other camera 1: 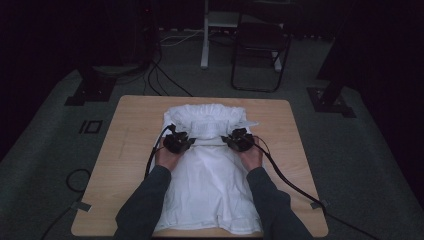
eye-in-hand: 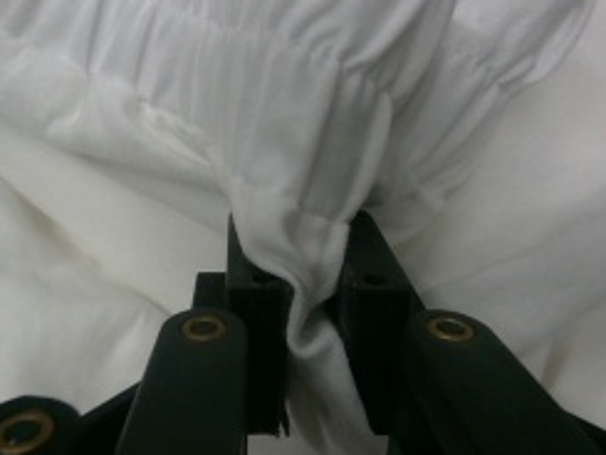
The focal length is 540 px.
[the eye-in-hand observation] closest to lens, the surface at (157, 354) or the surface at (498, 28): The surface at (157, 354).
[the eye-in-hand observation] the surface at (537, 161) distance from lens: 15.7 cm.
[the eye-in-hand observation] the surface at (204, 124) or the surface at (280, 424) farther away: The surface at (204, 124).
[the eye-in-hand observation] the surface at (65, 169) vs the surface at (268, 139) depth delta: 5.9 cm.
